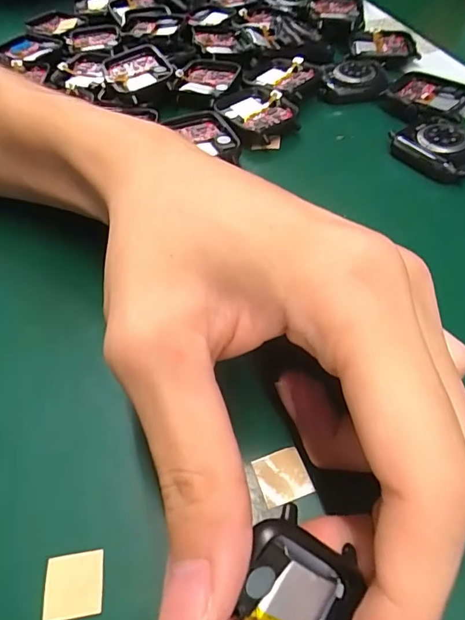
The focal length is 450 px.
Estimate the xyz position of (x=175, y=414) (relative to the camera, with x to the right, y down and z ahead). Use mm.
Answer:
(-13, 24, 104)

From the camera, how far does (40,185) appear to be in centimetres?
17.8

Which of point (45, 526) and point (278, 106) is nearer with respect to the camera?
point (45, 526)

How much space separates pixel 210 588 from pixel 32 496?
2.98 inches

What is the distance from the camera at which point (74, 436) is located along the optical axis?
0.490 ft

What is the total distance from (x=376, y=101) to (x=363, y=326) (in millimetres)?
229

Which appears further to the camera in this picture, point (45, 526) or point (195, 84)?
point (195, 84)

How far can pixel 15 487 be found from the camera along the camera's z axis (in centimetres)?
14.0

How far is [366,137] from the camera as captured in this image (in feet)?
0.827

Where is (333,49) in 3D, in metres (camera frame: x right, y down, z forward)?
(0.070, -0.180, 0.311)

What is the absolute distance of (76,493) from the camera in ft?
0.454

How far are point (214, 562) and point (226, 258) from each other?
0.220 ft

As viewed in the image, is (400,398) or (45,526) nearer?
(400,398)

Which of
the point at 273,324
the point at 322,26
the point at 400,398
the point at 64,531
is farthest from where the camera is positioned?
the point at 322,26

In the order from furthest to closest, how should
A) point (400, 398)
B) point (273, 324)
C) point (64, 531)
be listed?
point (64, 531), point (273, 324), point (400, 398)

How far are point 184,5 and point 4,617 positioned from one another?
0.394 meters

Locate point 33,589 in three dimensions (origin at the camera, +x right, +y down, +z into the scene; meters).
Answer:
(-0.054, 0.076, 0.124)

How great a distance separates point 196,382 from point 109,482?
0.054 m

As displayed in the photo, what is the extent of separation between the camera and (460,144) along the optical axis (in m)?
0.227

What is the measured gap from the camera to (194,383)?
10.8 centimetres

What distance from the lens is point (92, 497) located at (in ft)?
0.448

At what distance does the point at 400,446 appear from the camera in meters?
0.090
